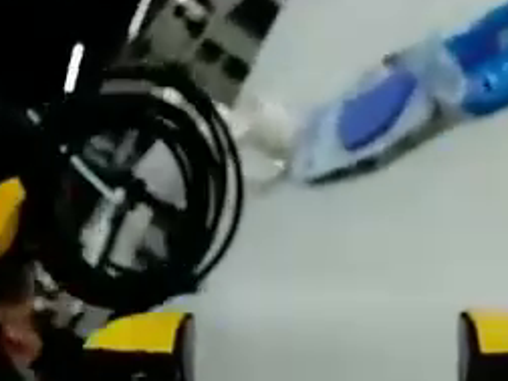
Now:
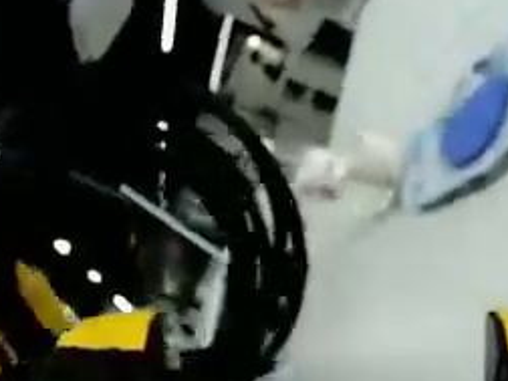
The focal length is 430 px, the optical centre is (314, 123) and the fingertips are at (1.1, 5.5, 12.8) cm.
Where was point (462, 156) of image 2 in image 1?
[354, 139]
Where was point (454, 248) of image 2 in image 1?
[334, 223]
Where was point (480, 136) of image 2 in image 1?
[375, 124]
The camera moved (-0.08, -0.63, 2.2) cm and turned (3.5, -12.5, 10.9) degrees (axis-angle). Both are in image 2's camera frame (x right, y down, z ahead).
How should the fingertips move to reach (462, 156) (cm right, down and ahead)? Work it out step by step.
Same point in image 1: (354, 139)
Lens distortion: small
With the camera's turn undone = (354, 139) rotated by (-3.5, 12.5, -10.9) degrees = (457, 149)
Parallax in y = 149 − 156 = -7 px, too small to triangulate
Estimated depth ≈ 36.4 cm
Right of the camera ≈ 13.2 cm
Down from the camera ≈ 2.9 cm
From the fingertips = (right, down, depth) − fingertips = (13.2, 2.9, 36.4) − (1.1, 5.5, 12.8) = (12.1, -2.6, 23.6) cm
Would the fingertips close on that exact spot? no
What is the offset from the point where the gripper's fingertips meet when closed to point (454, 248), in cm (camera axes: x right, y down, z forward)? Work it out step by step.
Same point in image 1: (334, 223)
Lens distortion: too large to triangulate
Estimated depth ≈ 34.0 cm
Right of the camera ≈ 11.9 cm
Down from the camera ≈ 10.7 cm
From the fingertips = (right, down, depth) − fingertips = (11.9, 10.7, 34.0) − (1.1, 5.5, 12.8) = (10.8, 5.2, 21.2) cm
Would the fingertips close on that exact spot? no
